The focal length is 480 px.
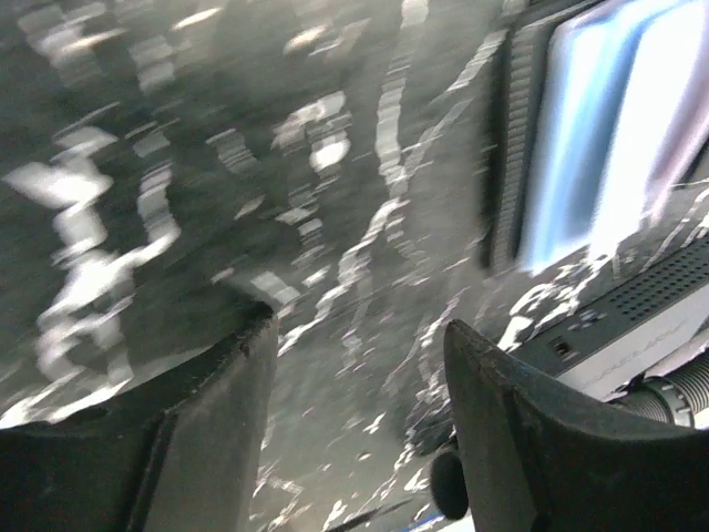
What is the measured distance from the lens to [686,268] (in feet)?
0.896

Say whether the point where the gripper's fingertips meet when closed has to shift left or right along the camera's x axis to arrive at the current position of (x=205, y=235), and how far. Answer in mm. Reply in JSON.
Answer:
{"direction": "left", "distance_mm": 38}

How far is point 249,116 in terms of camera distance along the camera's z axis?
0.341 feet

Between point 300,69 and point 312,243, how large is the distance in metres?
0.050

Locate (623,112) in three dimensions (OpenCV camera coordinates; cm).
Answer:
(7.8, -4.4, 13.6)

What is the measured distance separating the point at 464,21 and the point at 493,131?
3.7cm

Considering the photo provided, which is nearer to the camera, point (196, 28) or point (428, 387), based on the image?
point (196, 28)

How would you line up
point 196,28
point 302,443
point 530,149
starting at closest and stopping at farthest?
point 196,28 < point 530,149 < point 302,443

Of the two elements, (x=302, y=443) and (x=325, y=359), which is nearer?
(x=325, y=359)

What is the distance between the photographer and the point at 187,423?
0.254ft

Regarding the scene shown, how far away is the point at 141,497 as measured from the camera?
0.062m

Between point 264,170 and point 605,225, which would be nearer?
point 264,170

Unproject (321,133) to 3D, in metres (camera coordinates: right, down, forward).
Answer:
(-0.008, -0.032, 0.115)

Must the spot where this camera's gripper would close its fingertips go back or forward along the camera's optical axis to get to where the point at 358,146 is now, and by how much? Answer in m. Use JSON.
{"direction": "back", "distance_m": 0.027}

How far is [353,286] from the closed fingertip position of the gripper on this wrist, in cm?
1.6

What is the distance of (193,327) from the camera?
138 millimetres

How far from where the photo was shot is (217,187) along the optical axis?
11.2 centimetres

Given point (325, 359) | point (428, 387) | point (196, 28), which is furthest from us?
point (428, 387)

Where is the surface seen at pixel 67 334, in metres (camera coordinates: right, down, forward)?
(-0.071, 0.017, 0.119)

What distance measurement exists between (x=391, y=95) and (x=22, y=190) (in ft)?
0.267

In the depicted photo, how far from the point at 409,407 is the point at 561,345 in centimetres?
9.1

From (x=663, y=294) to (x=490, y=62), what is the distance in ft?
0.694

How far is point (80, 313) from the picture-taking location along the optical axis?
0.384 feet

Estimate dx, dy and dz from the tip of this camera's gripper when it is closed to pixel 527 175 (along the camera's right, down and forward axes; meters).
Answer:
(0.056, -0.049, 0.007)

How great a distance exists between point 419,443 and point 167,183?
0.790 feet

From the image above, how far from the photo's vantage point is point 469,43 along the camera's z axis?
117 millimetres

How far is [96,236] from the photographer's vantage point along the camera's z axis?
106 millimetres
